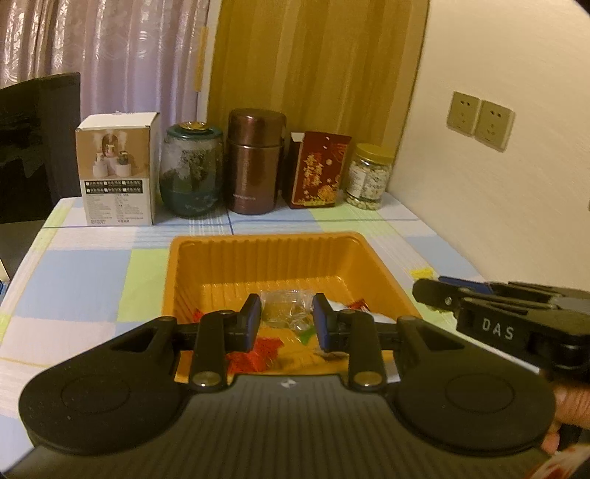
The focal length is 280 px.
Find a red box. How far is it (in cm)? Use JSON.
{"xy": [317, 170], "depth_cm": 54.6}
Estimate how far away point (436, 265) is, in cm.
48.5
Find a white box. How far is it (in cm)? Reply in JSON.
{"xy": [118, 173], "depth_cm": 38.0}
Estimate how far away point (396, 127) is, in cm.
65.9
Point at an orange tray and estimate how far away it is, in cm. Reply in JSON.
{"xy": [258, 254], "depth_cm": 37.0}
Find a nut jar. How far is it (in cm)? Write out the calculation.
Pixel: (369, 177)
Edges: (348, 170), (387, 183)
Span in pixels = √((387 − 348)² + (183 − 170)²) = 41 px
Actual span ≈ 9.5 cm
Distance from the camera = focal length × actual span ÷ span in pixels = 280 × 9.5 ÷ 41 = 64.9 cm
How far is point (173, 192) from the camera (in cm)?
45.9
